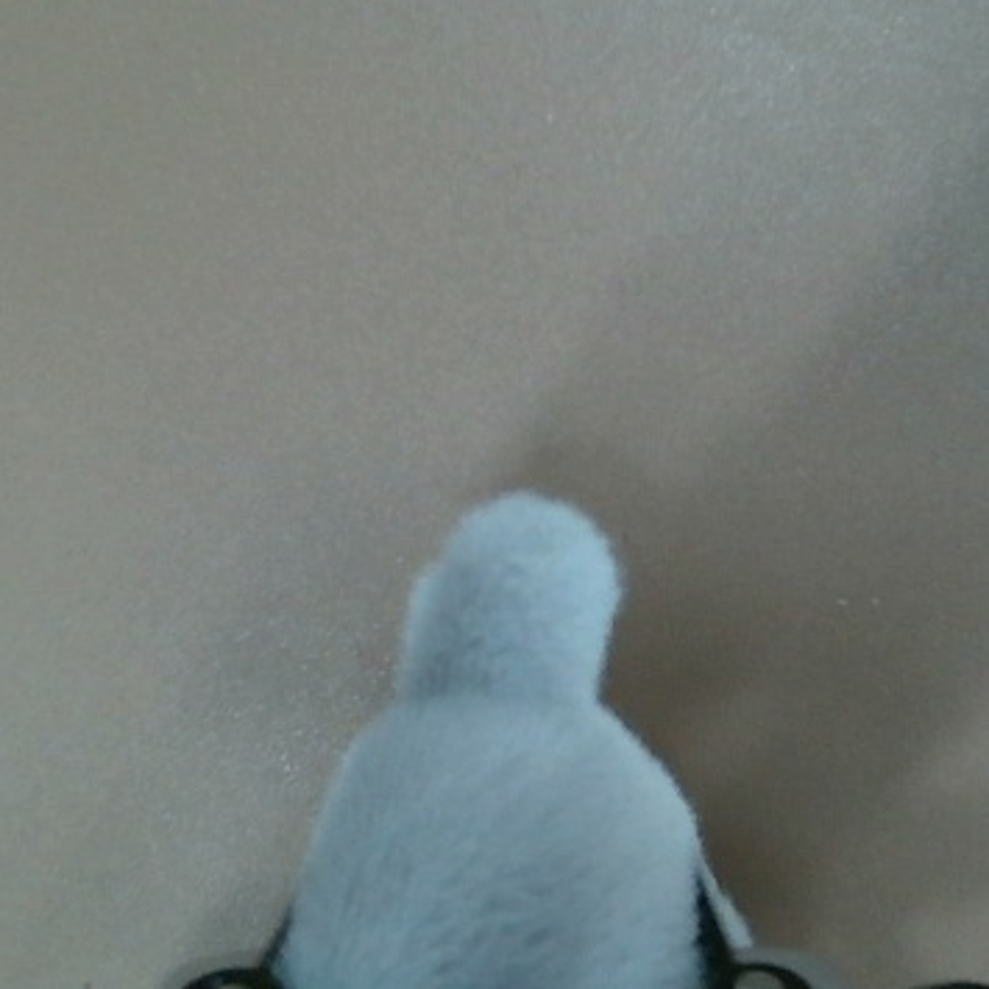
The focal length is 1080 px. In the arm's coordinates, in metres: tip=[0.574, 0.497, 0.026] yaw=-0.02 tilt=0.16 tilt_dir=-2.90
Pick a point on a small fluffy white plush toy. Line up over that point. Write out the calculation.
Small fluffy white plush toy: pixel (497, 862)
Going straight down, the gripper lands at: (539, 820)
Error right in the picture ≈ 0.008 m, after correcting for the viewing angle (in raw pixels, the point is left of the landing spot)
Error up in the picture ≈ 0.027 m, after correcting for the viewing angle (in raw pixels, the point is below the landing spot)
Picture right, in the arm's axes = (cos(yaw), sin(yaw)) = (cos(-0.02), sin(-0.02)) = (1.000, -0.020)
Picture up, in the arm's axes = (-sin(yaw), cos(yaw)) = (0.020, 1.000)
Move = error right · picture right + error up · picture up = 0.008 · (1.000, -0.020) + 0.027 · (0.020, 1.000) = (0.009, 0.027) m
Target = tip + move = (0.574, 0.497) + (0.009, 0.027) = (0.583, 0.524) m
Distance to move = √(0.009² + 0.027²) = 0.028 m
Already lined up (within 0.02 m)? 0.028 ≥ 0.02, so no
